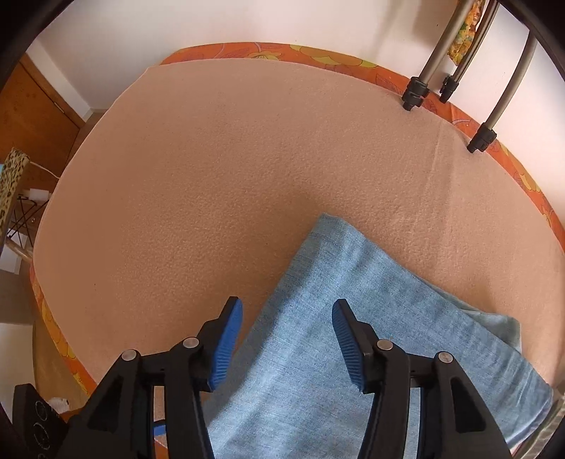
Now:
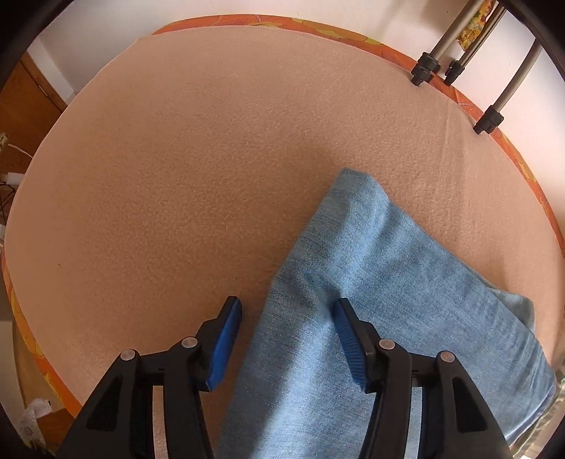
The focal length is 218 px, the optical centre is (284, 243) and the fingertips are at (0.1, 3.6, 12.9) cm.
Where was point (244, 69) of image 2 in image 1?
[245, 113]
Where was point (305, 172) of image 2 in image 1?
[293, 216]
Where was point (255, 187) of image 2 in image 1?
[253, 230]
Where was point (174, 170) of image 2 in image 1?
[189, 214]
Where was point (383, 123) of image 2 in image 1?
[368, 160]
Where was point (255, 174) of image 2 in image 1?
[253, 220]
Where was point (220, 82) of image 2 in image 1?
[223, 129]
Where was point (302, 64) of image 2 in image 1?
[296, 105]
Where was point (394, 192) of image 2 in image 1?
[372, 228]
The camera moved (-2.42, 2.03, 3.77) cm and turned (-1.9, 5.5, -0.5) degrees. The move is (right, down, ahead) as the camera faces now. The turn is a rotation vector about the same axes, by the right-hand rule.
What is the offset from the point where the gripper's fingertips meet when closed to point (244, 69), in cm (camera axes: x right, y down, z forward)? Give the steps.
Match in image 1: (245, 113)
Lens distortion: too large to triangulate
Depth by eye ≈ 16.4 cm
Right of the camera ≈ -4.0 cm
Down from the camera ≈ -17.5 cm
Offset = (right, down, depth) − fingertips = (-4.0, -17.5, 16.4) − (0.1, 3.6, 12.9) = (-4.1, -21.1, 3.5) cm
Would closing now pinch that exact spot? no
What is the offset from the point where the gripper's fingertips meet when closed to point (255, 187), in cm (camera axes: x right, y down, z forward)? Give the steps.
Match in image 1: (253, 230)
Lens distortion: small
Corrected for the turn = (253, 230) rotated by (1.9, -5.5, 0.5) degrees = (231, 222)
Parallax in y = 222 − 187 = 35 px
Pixels from centre = 222 − 243 = -21 px
Depth = (focal length × move down − pixels from centre × move ahead) / parallax = (218 × 2.03 − (-21) × 3.77) / 35 = (442.54 − (-79.17)) / 35 = 521.71 / 35 = 14.9 cm
Right of the camera ≈ -2.0 cm
Down from the camera ≈ -4.0 cm
Offset = (right, down, depth) − fingertips = (-2.0, -4.0, 14.9) − (0.1, 3.6, 12.9) = (-2.1, -7.6, 2.0) cm
Would closing now pinch that exact spot? no
